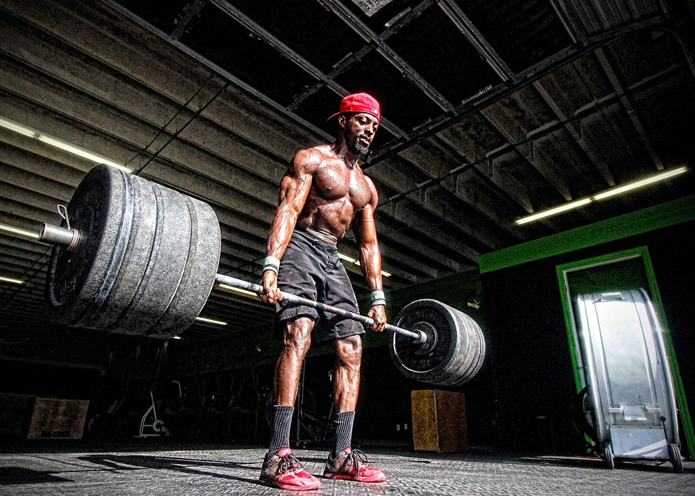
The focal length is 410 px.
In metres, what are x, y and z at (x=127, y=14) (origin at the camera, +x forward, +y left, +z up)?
(2.67, 1.44, 1.53)

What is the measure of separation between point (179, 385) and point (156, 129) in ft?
24.2

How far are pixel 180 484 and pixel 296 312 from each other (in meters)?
0.68

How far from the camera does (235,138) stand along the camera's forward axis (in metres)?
4.29

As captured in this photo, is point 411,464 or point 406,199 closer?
point 411,464

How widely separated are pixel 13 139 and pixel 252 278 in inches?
169

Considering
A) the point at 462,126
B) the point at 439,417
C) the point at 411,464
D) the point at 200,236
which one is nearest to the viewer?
the point at 200,236

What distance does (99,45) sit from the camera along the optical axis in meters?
3.16

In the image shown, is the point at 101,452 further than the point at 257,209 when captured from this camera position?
No

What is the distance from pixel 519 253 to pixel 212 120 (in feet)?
15.3

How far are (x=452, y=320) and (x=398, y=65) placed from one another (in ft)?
6.13

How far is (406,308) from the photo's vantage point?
2621 mm

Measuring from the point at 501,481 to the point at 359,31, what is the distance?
2680mm

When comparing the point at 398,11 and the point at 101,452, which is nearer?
the point at 398,11

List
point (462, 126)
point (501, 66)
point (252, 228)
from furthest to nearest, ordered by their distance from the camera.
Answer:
1. point (252, 228)
2. point (462, 126)
3. point (501, 66)

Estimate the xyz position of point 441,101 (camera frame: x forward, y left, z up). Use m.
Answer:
(3.34, -0.76, 1.19)

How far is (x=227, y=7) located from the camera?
2596 mm

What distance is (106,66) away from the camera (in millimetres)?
3422

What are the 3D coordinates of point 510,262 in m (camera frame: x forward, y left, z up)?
(6.23, -2.47, -0.23)

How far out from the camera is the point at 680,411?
4.13 meters

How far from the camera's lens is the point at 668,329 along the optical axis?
14.6 ft

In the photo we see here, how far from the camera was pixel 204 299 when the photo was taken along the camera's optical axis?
4.25ft

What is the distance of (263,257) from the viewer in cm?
687
